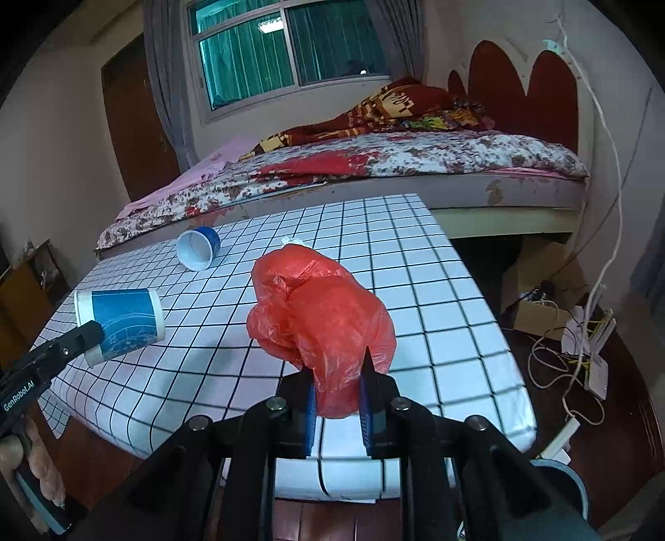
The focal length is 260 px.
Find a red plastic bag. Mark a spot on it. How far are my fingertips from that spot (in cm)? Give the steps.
Where the fingertips would meet: pixel (337, 356), depth ≈ 12.9 cm
Red plastic bag: pixel (312, 316), depth ≈ 10.6 cm
Forward = object depth - fingertip depth = 10.6 - 12.9 = -2.3 cm
Right of the fingertips ≈ -1.1 cm
Down from the fingertips ≈ -2.4 cm
Total distance = √(forward² + right² + down²) = √((-2.3)² + (-1.1)² + (-2.4)²) = 3.5 cm
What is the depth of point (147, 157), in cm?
169.4
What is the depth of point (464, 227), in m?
0.66
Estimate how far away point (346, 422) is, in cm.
17.6
